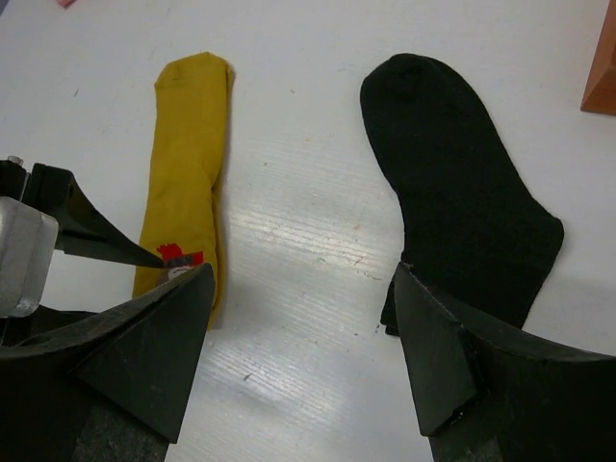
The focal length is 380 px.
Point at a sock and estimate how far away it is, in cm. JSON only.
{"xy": [482, 241], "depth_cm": 26.3}
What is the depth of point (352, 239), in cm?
29.9
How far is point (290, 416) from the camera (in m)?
0.276
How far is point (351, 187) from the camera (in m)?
0.311
